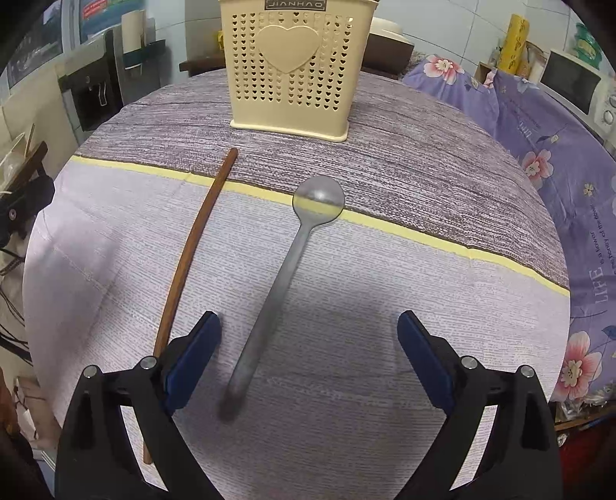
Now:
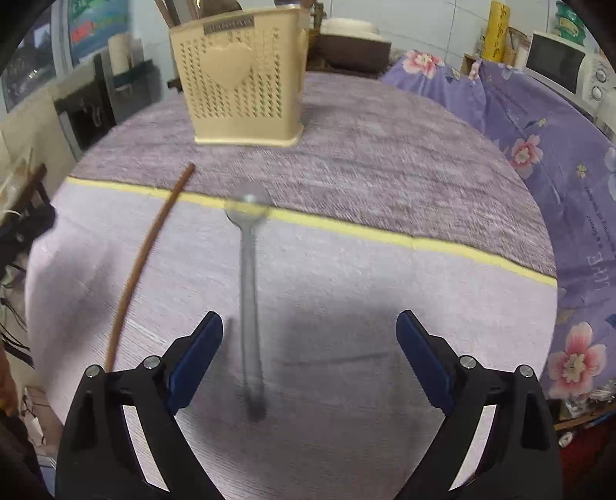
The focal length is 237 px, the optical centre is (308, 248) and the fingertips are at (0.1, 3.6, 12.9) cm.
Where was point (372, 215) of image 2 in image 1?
[433, 224]
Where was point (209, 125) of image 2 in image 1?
[251, 109]
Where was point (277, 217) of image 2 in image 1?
[347, 219]
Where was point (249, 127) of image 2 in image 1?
[297, 117]
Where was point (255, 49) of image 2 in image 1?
[322, 34]
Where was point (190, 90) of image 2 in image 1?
[236, 69]
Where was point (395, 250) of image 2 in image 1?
[456, 260]
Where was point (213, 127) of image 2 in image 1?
[256, 112]
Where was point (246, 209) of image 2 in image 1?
[317, 208]
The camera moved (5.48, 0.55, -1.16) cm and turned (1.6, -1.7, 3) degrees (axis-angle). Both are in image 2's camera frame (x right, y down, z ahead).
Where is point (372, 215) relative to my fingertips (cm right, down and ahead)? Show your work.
Same point in image 1: (433, 224)
Lens distortion: too large to triangulate
Depth by eye: about 18.2 cm
Right of the camera: about 5.1 cm
Down from the camera: about -2.6 cm
Offset = (right, down, depth) - fingertips = (5.1, -2.6, 18.2) - (0.1, 3.6, 12.9) = (5.0, -6.2, 5.3) cm
Would the fingertips close on that exact spot? no
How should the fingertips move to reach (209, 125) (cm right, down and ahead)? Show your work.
Same point in image 1: (251, 109)
Lens distortion: too large to triangulate
Depth by eye: about 23.5 cm
Right of the camera: about -11.7 cm
Down from the camera: about -14.5 cm
Offset = (right, down, depth) - fingertips = (-11.7, -14.5, 23.5) - (0.1, 3.6, 12.9) = (-11.8, -18.1, 10.6) cm
Would the fingertips close on that exact spot? no
